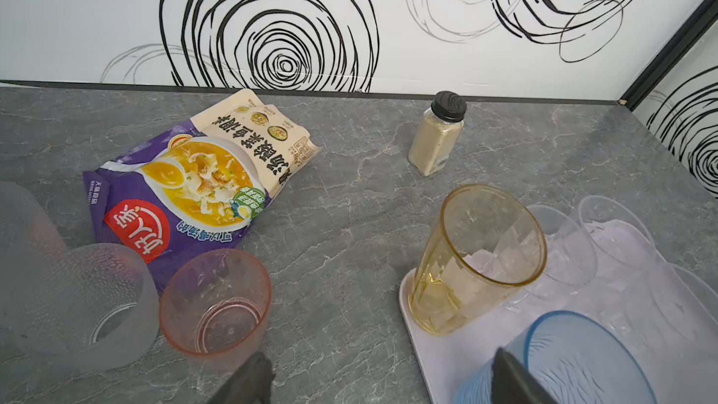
Robot, how far forward along the gripper's axis is the short pink tumbler @ x=215, y=301 from your fingertips in metres? 0.165 m.
Tell me the along-axis distance from the gripper's tips to the purple snack bag @ x=200, y=179. Answer in metres. 0.266 m.
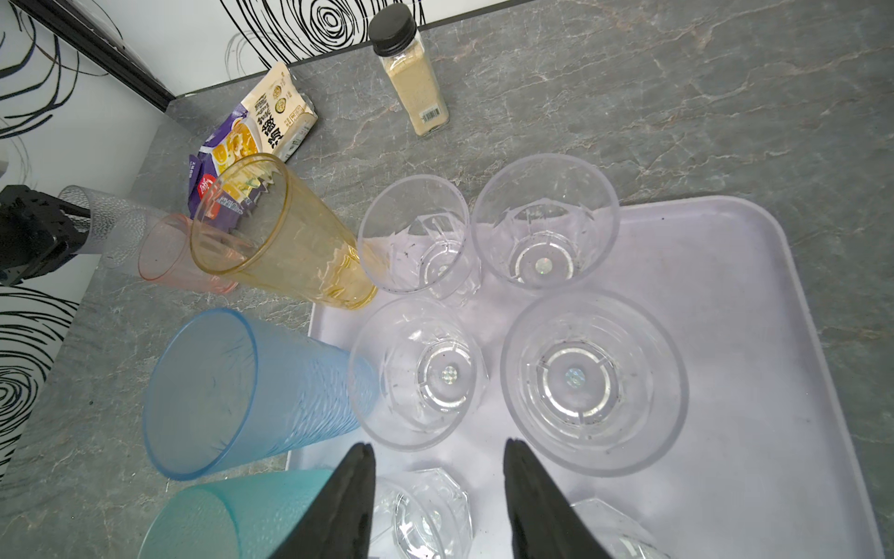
Robot, how far forward along the gripper's axis is the flat pale lavender tray @ x=725, y=339 from your fingertips in metres? 0.107 m.
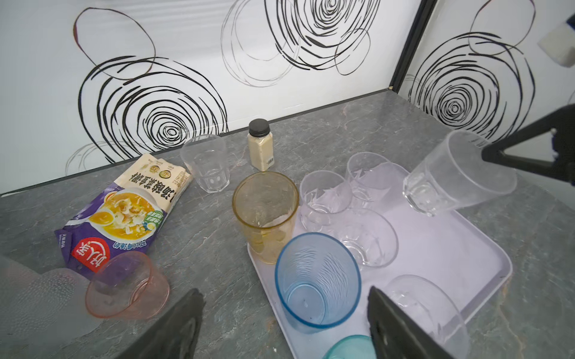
Robot, how far forward along the gripper's axis is the blue tumbler @ x=317, y=280 from your fingertips in metres? 0.145 m.
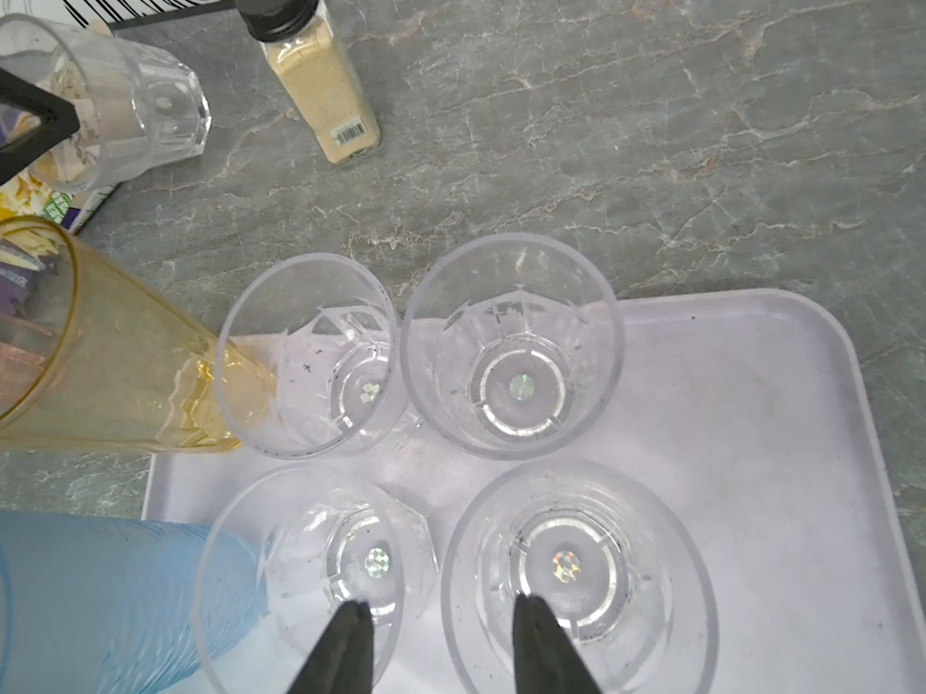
Robot, how far forward along the gripper's axis is the lavender tray @ x=764, y=444 from your fingertips in metres? 0.119 m.
